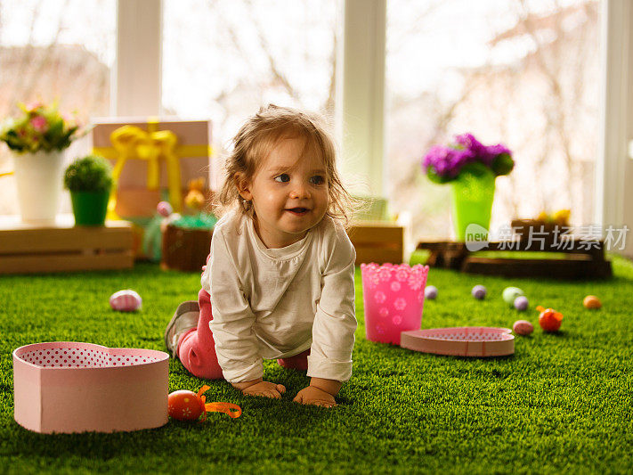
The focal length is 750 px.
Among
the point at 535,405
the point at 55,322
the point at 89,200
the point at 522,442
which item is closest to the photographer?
the point at 522,442

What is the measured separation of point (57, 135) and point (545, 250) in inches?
76.8

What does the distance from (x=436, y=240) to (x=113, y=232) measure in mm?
1284

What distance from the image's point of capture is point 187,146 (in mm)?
3184

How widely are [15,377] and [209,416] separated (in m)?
0.28

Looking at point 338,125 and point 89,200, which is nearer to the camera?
point 89,200

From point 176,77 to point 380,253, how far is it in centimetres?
138

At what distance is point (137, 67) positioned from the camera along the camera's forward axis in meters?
3.48

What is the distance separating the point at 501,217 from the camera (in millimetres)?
3875

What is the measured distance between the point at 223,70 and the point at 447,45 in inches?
44.5

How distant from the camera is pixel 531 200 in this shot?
384cm

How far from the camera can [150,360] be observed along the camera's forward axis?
3.86 feet

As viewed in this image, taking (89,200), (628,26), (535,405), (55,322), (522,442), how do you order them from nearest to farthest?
1. (522,442)
2. (535,405)
3. (55,322)
4. (89,200)
5. (628,26)

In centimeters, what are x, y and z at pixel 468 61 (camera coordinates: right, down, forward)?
(76, -88, 376)

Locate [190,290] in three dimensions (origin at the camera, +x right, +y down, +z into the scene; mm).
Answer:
(-396, 169, 2358)

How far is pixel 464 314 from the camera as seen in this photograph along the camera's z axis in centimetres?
207

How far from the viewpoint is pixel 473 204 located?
119 inches

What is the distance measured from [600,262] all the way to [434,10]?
1.61 m

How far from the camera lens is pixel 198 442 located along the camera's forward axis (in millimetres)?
1005

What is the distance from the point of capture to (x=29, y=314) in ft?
6.19

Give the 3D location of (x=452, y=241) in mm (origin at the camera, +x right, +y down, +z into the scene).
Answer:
(546, 18, 3010)

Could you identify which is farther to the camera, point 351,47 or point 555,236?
point 351,47

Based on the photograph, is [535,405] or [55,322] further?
[55,322]
